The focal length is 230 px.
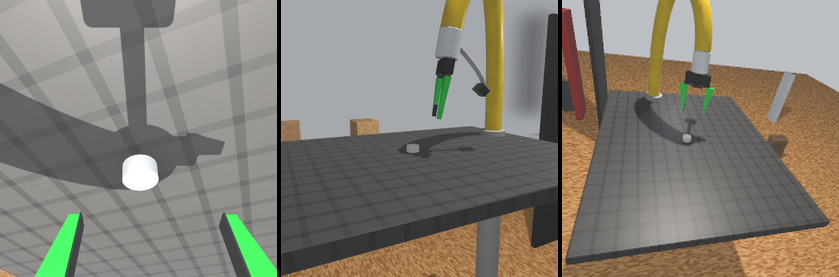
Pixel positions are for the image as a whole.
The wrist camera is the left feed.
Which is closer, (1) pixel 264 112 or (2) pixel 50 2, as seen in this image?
(2) pixel 50 2

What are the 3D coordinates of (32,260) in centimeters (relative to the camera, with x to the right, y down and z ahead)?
(-18.4, 21.0, 39.9)

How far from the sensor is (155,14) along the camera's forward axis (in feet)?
0.47

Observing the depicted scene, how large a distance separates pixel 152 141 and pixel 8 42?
0.14 meters

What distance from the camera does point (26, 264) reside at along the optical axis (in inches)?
16.10

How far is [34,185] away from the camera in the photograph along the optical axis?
25.7 centimetres

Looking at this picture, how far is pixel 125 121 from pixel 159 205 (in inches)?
5.49

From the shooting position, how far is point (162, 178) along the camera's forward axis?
0.26 meters

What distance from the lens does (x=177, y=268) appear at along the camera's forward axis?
1.445 feet

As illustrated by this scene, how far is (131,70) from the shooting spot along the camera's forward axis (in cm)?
16.9

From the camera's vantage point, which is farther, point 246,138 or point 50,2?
point 246,138

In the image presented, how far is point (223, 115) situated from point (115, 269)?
37.5 cm

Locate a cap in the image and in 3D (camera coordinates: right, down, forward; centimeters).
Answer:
(139,173), at (0.1, 3.2, 22.0)

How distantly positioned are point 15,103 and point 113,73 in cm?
8.4

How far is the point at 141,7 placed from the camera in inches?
5.60

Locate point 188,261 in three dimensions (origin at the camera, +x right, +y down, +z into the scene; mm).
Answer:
(90, 219, 421)

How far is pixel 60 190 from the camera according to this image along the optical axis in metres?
0.26
